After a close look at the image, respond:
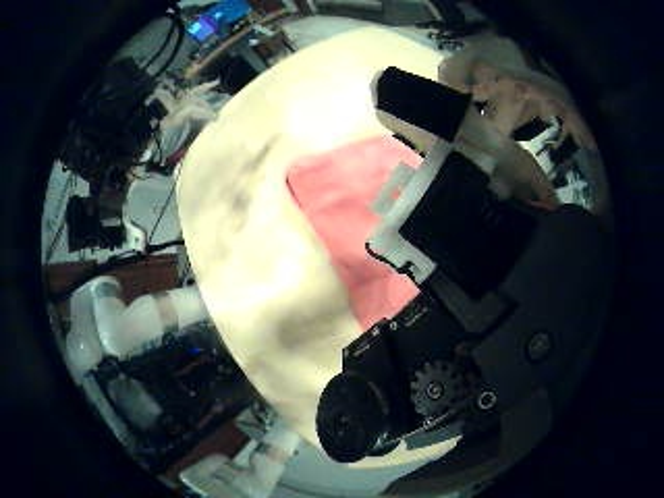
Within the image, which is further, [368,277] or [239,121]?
[239,121]

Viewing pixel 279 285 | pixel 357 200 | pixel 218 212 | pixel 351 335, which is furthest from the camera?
pixel 218 212

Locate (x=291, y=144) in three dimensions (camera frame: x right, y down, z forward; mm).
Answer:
(-59, -168, 230)

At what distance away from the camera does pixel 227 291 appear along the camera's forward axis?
0.274m

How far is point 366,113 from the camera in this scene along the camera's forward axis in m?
0.194

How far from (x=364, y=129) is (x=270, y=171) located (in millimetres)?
164

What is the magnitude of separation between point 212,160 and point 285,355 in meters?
0.452

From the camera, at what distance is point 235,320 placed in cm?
27.1

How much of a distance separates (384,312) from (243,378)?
0.475 meters

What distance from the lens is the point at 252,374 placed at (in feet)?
0.878

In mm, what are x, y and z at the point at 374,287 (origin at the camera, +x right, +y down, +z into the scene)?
(54, 48, 171)

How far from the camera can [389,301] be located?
16.3 cm

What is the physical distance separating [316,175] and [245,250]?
0.179 metres

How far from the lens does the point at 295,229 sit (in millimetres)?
228

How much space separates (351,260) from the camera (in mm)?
175

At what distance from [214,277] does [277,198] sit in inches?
8.65

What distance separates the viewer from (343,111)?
8.04 inches

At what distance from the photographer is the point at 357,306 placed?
18.6 centimetres

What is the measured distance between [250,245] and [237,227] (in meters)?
0.047

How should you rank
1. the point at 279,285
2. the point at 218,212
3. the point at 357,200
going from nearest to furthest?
the point at 357,200 < the point at 279,285 < the point at 218,212

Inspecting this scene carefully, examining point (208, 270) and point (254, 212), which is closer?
point (254, 212)

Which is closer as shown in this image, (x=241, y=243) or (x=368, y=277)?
(x=368, y=277)

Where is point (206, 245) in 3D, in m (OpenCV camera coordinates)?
(-0.266, 0.002, 0.292)
